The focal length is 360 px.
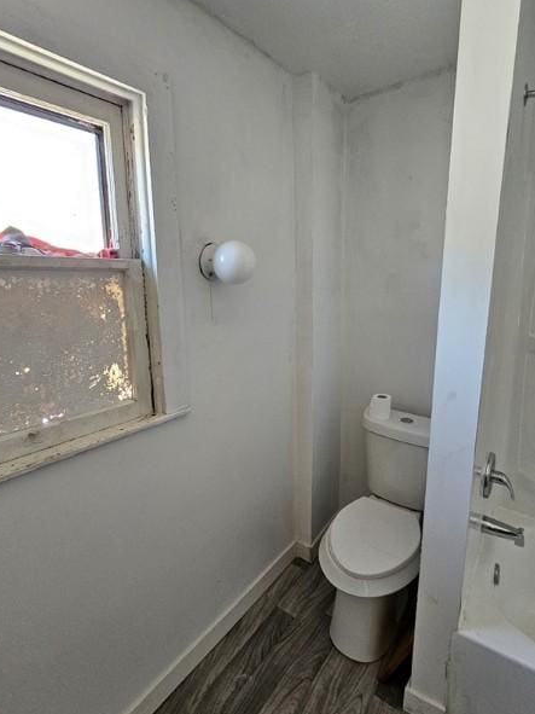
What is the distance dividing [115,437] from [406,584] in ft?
3.62

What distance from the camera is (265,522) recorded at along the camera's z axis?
5.46 feet

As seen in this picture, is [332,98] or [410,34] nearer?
[410,34]

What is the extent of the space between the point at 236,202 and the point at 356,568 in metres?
1.36

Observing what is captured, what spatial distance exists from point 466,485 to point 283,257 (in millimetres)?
1064

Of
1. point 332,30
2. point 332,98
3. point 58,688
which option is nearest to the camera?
point 58,688

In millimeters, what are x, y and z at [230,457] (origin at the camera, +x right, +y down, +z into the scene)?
(-144, 386, 1435)

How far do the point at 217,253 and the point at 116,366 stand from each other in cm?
47

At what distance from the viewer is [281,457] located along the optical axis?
1717 millimetres

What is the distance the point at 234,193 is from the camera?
1.29 metres

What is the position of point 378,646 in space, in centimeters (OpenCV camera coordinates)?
(42, 107, 139)

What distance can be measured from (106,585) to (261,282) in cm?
112

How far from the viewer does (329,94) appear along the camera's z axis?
1.56 metres

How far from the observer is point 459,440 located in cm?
97

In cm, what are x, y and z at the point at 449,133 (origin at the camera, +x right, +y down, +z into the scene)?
(77, -94, 149)

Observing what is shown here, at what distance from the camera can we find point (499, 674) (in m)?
1.03

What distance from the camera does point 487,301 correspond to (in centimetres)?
89

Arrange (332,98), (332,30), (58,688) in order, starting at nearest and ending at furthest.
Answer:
(58,688) < (332,30) < (332,98)

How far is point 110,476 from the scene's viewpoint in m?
1.04

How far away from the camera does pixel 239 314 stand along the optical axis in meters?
1.39

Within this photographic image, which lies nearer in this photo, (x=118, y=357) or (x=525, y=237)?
(x=118, y=357)

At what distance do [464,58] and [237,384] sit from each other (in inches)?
45.8

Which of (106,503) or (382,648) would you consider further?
(382,648)
